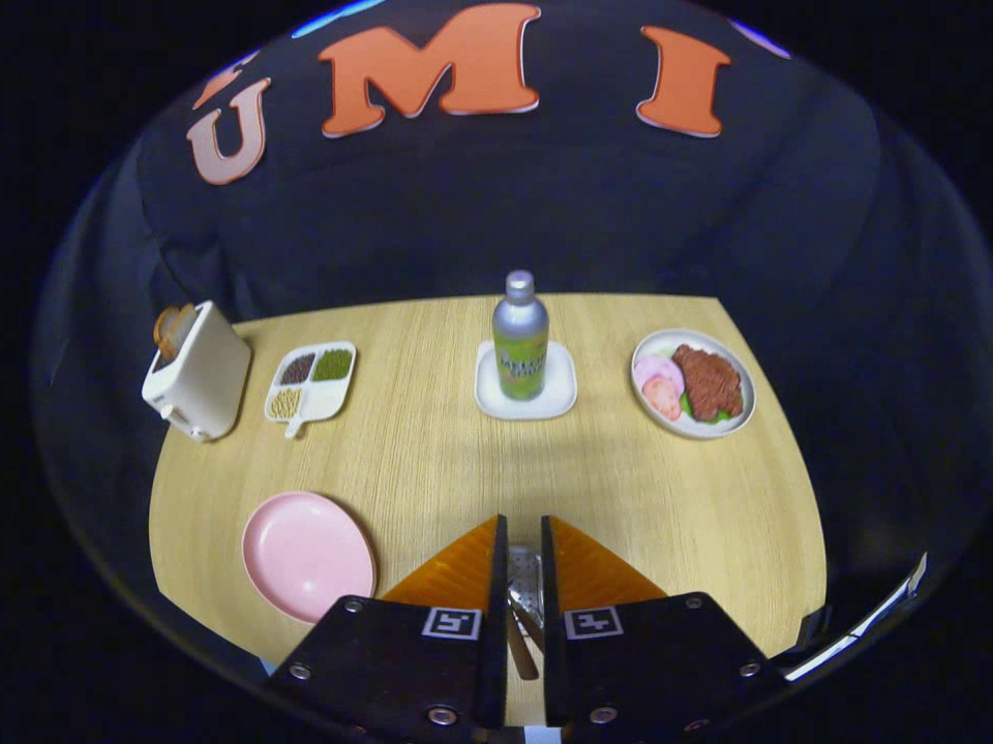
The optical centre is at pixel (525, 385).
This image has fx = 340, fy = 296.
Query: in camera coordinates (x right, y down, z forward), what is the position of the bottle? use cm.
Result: (-0.5, -5.7, 33.5)
